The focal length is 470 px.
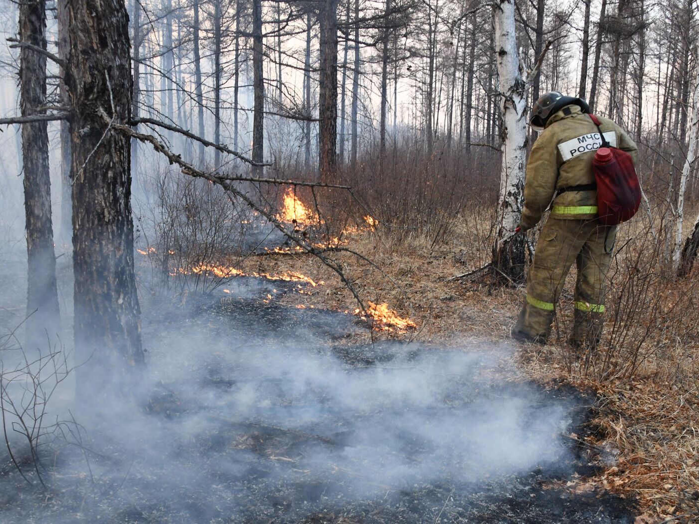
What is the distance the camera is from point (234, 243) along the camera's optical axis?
715cm

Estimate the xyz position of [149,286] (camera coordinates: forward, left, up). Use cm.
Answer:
(607, 258, -32)

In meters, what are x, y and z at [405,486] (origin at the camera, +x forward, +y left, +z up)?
(2.66, -0.32, -1.27)

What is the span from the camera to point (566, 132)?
385 cm

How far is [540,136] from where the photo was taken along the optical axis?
3.99 m

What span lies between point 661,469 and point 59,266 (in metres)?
7.94

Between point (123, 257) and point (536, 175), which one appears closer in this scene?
point (123, 257)

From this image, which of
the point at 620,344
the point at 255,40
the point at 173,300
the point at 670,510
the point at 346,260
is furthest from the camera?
the point at 255,40

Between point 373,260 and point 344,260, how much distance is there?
1.71ft

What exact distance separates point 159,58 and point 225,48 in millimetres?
34433

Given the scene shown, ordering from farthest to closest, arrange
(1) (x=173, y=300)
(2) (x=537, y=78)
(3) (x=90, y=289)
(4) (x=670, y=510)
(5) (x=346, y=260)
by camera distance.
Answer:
(2) (x=537, y=78), (5) (x=346, y=260), (1) (x=173, y=300), (3) (x=90, y=289), (4) (x=670, y=510)

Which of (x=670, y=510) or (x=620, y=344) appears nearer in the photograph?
(x=670, y=510)

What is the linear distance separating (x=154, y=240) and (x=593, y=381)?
24.5ft

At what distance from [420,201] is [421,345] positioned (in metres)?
3.92

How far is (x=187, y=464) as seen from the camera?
2832mm

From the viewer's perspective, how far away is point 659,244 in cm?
363

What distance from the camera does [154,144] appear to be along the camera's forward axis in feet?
7.93

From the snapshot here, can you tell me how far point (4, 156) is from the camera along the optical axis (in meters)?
29.5

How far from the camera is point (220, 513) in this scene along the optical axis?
2441mm

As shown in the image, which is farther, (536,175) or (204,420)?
(536,175)

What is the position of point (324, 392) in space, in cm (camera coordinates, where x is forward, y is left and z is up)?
(373, 20, -104)

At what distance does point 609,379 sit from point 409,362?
159 centimetres

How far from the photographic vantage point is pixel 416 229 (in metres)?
8.05
